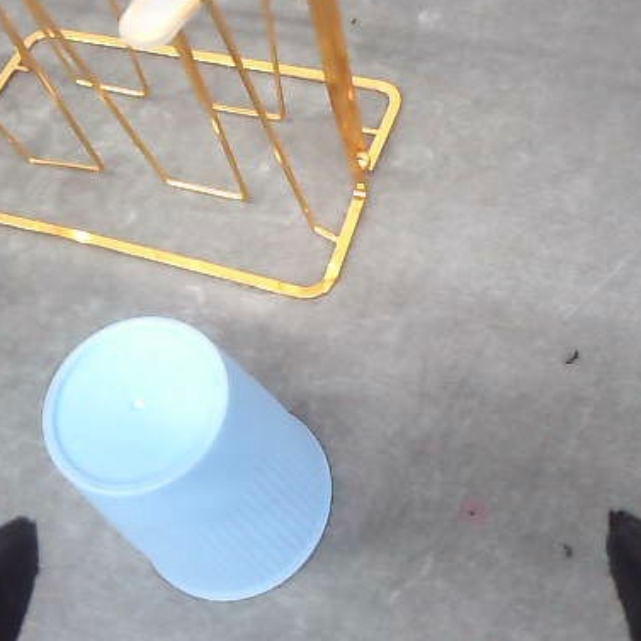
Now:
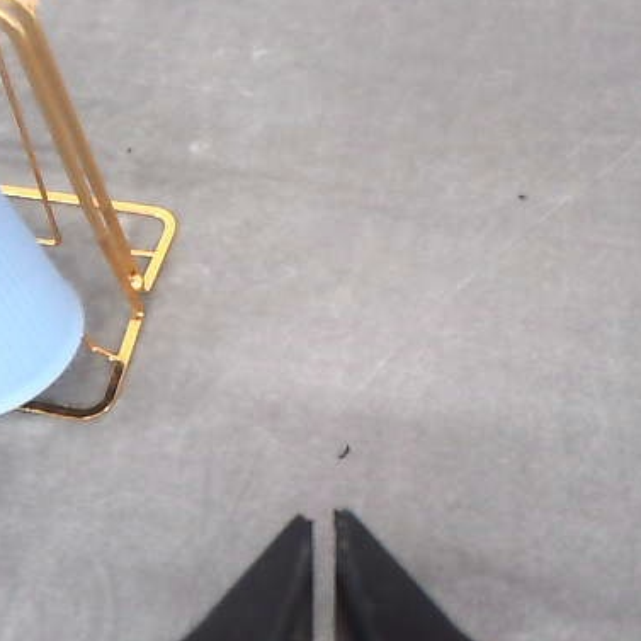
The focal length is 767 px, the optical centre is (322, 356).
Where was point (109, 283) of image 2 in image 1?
[333, 160]
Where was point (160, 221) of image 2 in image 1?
[385, 97]
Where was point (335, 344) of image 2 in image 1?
[569, 240]
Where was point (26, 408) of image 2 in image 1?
[249, 285]
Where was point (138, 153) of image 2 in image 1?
[363, 24]
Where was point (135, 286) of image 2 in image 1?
[361, 164]
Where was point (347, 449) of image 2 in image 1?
[576, 355]
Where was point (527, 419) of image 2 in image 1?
out of view
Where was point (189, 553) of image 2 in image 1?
[403, 443]
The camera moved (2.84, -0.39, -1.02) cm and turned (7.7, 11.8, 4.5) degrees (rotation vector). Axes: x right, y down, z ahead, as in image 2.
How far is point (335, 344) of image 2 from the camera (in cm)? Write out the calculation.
Same point in image 1: (569, 240)
Lens distortion: small
With the camera's turn undone = (569, 240) rotated by (-7.7, -11.8, -4.5) degrees = (396, 335)
Disparity in x = 396 − 335 = 61 px
Pixels from centre = 396 − 322 = 74 px
Depth = (focal length × move right − pixels from centre × move ahead) / disparity = (767 × 2.84 − 74 × (-1.02)) / 61 = (2178.28 − (-75.48)) / 61 = 2253.76 / 61 = 36.9 cm
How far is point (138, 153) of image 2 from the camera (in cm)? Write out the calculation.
Same point in image 1: (363, 24)
Lens distortion: small
With the camera's turn undone = (363, 24) rotated by (-7.7, -11.8, -4.5) degrees = (184, 141)
Disparity in x = 184 − 138 = 46 px
Pixels from centre = 184 − 322 = -138 px
Depth = (focal length × move right − pixels from centre × move ahead) / disparity = (767 × 2.84 − (-138) × (-1.02)) / 46 = (2178.28 − 140.76) / 46 = 2037.52 / 46 = 44.3 cm
